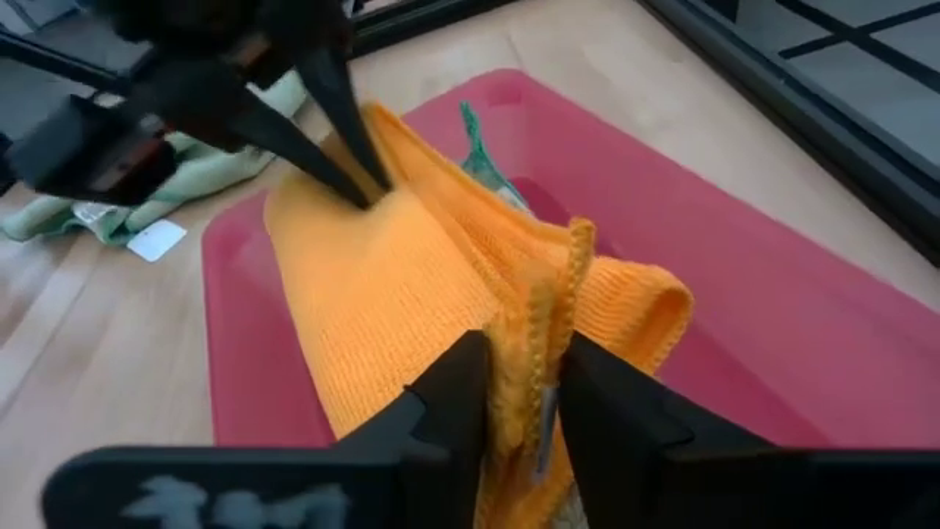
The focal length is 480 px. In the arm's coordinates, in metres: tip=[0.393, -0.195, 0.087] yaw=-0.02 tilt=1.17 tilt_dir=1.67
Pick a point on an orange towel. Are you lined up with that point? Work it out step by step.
Orange towel: pixel (429, 266)
Where the gripper would land if lowered vertically: (572, 493)
Gap right in the image ≈ -0.026 m
Gap up in the image ≈ 0.036 m
Image right, in the arm's axes = (cos(yaw), sin(yaw)) = (cos(-0.02), sin(-0.02)) = (1.000, -0.020)
Image up, in the arm's axes = (-sin(yaw), cos(yaw)) = (0.020, 1.000)
Move = gap right · image right + gap up · image up = -0.026 · (1.000, -0.020) + 0.036 · (0.020, 1.000) = (-0.025, 0.037) m
Goal = tip + move = (0.393, -0.195) + (-0.025, 0.037) = (0.368, -0.158) m
Distance to move = √((-0.025)² + 0.037²) = 0.045 m
Lined up (within 0.02 m)? 0.045 ≥ 0.02, so no
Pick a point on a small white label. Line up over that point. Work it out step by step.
Small white label: pixel (152, 243)
Where the gripper would land if lowered vertically: (572, 493)
Gap right in the image ≈ -0.305 m
Gap up in the image ≈ 0.218 m
Image right, in the arm's axes = (cos(yaw), sin(yaw)) = (cos(-0.02), sin(-0.02)) = (1.000, -0.020)
Image up, in the arm's axes = (-sin(yaw), cos(yaw)) = (0.020, 1.000)
Move = gap right · image right + gap up · image up = -0.305 · (1.000, -0.020) + 0.218 · (0.020, 1.000) = (-0.301, 0.224) m
Goal = tip + move = (0.393, -0.195) + (-0.301, 0.224) = (0.092, 0.029) m
Distance to move = √((-0.301)² + 0.224²) = 0.375 m
Already lined up (within 0.02 m)? 0.375 ≥ 0.02, so no
